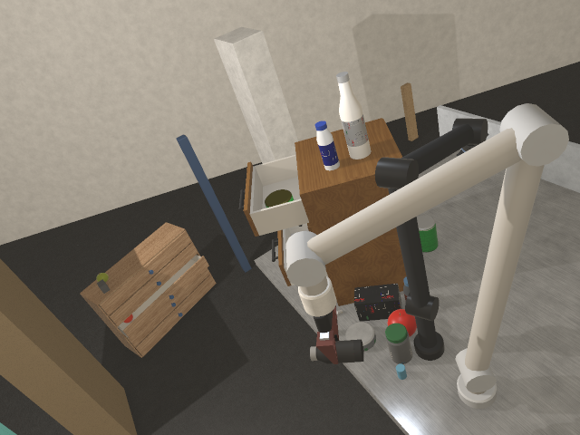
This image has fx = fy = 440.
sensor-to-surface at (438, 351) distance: 1.14 metres
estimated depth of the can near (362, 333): 1.26 metres
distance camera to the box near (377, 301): 1.27 metres
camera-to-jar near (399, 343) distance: 1.13 metres
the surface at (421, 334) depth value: 1.13 metres
